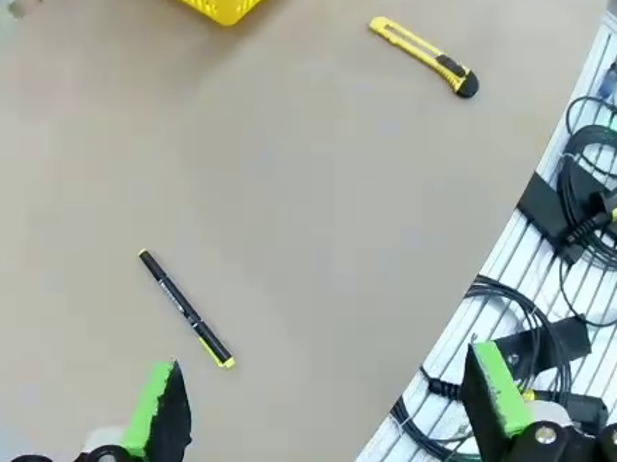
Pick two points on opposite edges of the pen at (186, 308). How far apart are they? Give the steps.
True span ~ 13.3 cm
Opposite edges: (144, 250), (230, 367)
Apparent span = sqrt((230 - 144)**2 + (367 - 250)**2) = 145 px
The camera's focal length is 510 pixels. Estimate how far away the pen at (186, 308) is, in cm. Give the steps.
Depth = focal length * true span / apparent span = 510 * 13.3 / 145 = 46.8 cm
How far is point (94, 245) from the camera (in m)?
0.464
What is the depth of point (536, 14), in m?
0.600
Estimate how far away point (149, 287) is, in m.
0.456
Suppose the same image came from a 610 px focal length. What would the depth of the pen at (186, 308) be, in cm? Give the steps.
Depth = focal length * true span / apparent span = 610 * 13.3 / 145 = 56.0 cm
